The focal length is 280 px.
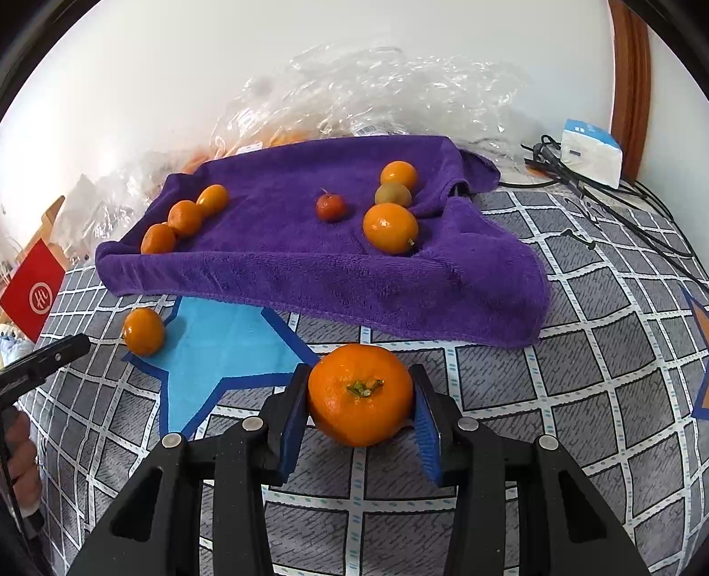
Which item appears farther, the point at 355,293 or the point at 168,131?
the point at 168,131

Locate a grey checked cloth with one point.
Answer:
[602,368]

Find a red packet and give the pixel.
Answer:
(33, 294)

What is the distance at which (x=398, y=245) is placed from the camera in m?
0.166

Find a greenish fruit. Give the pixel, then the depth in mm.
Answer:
(392, 195), 195 mm

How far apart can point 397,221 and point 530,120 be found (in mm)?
400

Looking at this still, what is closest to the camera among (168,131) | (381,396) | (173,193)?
(381,396)

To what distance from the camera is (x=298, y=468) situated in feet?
0.330

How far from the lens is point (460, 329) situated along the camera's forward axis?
12.9cm

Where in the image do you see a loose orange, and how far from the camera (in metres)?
(143, 331), 0.146 metres

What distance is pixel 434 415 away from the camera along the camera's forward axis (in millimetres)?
79

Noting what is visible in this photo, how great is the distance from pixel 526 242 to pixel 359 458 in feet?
0.586

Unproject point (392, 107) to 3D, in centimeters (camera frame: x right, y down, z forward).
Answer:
(4.7, -23.2, 30.1)

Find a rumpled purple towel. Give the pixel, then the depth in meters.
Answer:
(310, 274), 0.138 meters

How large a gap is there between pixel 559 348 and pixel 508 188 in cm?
17.8

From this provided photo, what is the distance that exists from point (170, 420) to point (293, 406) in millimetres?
100

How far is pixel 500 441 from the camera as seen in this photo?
0.207ft

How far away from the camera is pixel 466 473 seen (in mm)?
58

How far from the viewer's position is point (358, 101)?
0.317 metres

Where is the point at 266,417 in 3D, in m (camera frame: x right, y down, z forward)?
(-0.028, 0.041, 0.078)

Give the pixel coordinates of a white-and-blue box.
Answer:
[589, 152]

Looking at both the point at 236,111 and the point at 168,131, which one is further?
the point at 168,131

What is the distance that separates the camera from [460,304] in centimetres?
12.3
